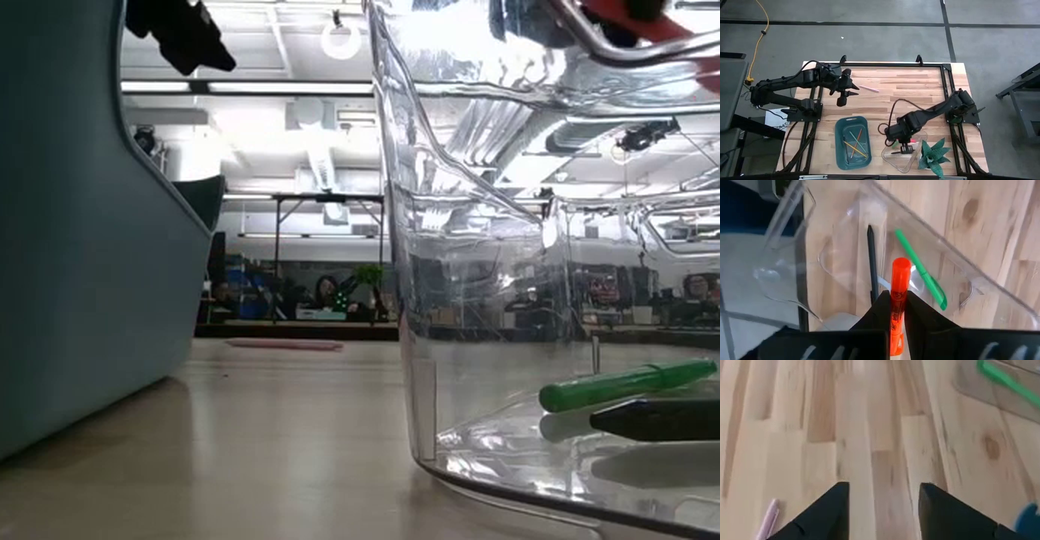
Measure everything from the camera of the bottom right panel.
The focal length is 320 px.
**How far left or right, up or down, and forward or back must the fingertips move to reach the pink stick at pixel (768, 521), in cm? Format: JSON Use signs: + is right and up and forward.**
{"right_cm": -11.6, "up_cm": -15.3, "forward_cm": 21.5}

